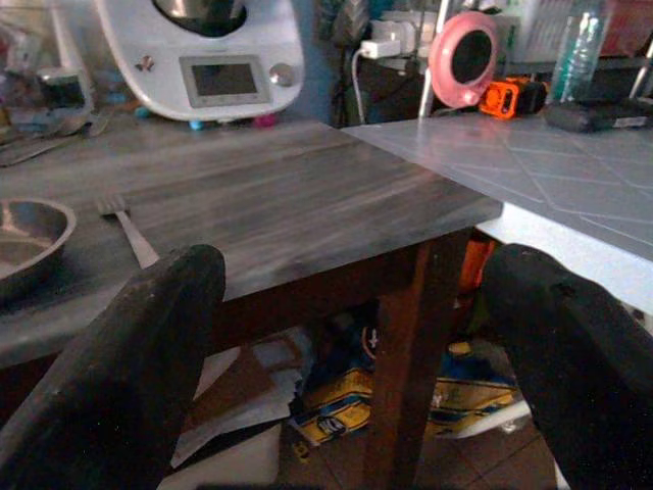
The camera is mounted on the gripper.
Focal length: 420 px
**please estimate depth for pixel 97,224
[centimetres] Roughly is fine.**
About 34 cm.

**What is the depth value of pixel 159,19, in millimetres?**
About 589 mm.

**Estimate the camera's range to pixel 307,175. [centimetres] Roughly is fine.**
About 45 cm.

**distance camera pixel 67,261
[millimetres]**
About 286 mm.

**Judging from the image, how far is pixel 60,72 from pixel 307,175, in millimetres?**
About 462 mm.

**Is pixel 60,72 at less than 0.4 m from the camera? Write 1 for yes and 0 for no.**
0

